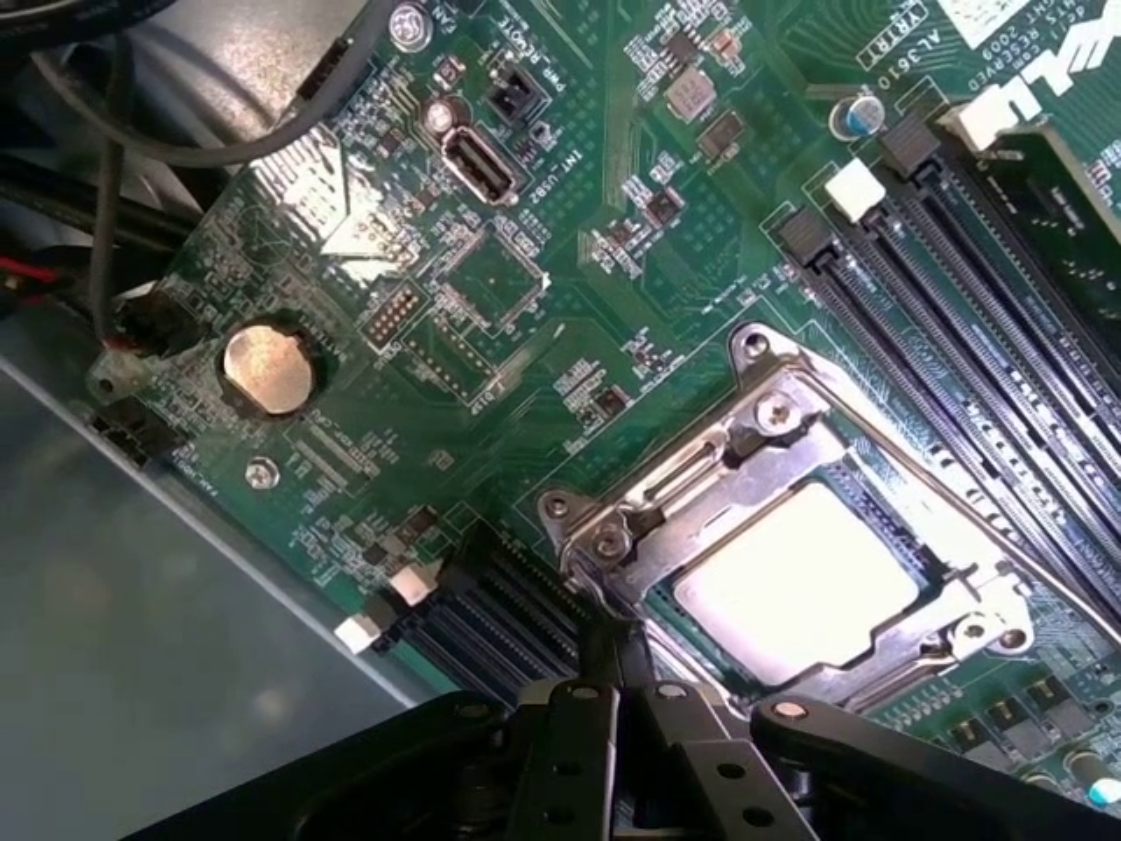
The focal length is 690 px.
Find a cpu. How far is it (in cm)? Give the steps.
Pixel: (808, 577)
Edges: (728, 650), (873, 532)
Size in the image = sqrt((873 - 728)^2 + (650 - 532)^2) = 187 px
True size: about 4.3 cm
Distance from the camera = focal length * true size / size in the image = 690 * 4.3 / 187 = 15.9 cm
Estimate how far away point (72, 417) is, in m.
0.155
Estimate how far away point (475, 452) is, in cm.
15.7
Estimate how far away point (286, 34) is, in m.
0.141
